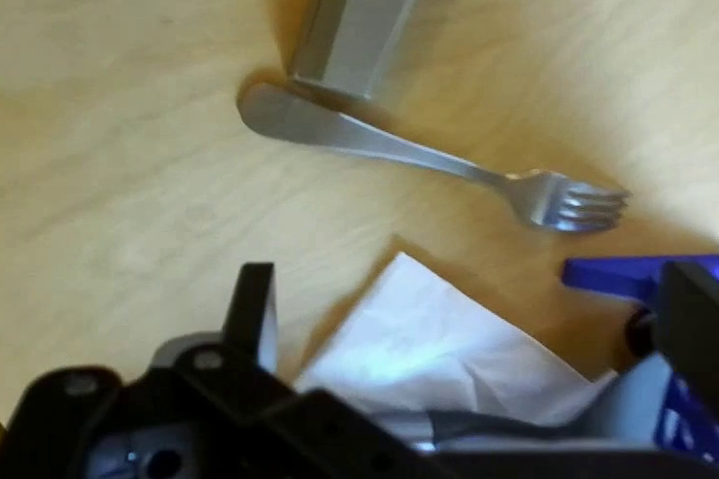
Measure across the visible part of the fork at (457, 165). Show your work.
Real size ~ 20.8 cm
Endpoints: (244, 94), (619, 220)
Size in the image = sqrt((619 - 244)**2 + (220 - 94)**2) = 396 px
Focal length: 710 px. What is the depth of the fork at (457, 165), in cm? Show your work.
Distance from the camera = focal length * real size / size in the image = 710 * 20.8 / 396 = 37.3 cm
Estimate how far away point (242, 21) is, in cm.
32.0
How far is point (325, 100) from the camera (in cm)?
34.1
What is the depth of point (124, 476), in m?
0.112
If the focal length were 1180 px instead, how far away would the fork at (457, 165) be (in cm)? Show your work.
Distance from the camera = focal length * real size / size in the image = 1180 * 20.8 / 396 = 62.0 cm
